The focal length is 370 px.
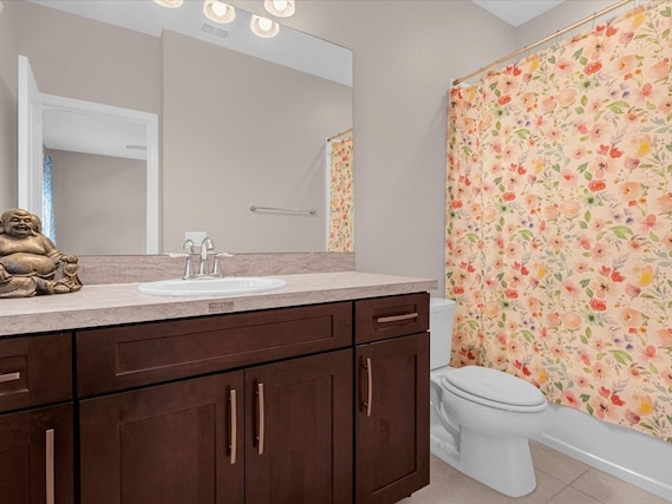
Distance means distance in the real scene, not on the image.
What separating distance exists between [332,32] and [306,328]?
1.52 metres

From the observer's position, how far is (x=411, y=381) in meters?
1.44

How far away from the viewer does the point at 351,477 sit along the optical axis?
49.9 inches

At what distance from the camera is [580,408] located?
1.80m

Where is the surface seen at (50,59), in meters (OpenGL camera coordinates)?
(-0.99, 0.67, -1.26)

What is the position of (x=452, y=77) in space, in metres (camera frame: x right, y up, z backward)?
(0.73, 1.10, -2.34)

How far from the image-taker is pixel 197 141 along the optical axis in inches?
60.9

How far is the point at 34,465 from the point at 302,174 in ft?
4.72

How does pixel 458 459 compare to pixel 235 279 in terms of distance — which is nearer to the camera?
pixel 235 279

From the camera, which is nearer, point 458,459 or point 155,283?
point 155,283

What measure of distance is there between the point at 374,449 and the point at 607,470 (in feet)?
4.03

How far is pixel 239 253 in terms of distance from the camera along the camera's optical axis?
1624mm

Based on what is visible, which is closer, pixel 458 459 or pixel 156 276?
pixel 156 276

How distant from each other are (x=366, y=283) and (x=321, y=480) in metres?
0.67

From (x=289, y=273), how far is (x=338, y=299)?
1.91 ft

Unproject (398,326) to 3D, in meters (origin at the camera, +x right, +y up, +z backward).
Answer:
(0.24, -0.28, -1.40)

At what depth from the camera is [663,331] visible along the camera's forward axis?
1.53 meters

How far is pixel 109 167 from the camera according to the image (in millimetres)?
1360

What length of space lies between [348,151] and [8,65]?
1375 millimetres

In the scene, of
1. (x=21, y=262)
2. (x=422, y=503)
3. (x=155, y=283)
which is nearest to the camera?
(x=21, y=262)

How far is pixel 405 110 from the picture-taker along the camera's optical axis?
2.12 meters

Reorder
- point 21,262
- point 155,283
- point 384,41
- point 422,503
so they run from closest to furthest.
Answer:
point 21,262
point 155,283
point 422,503
point 384,41

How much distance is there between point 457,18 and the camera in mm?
2358
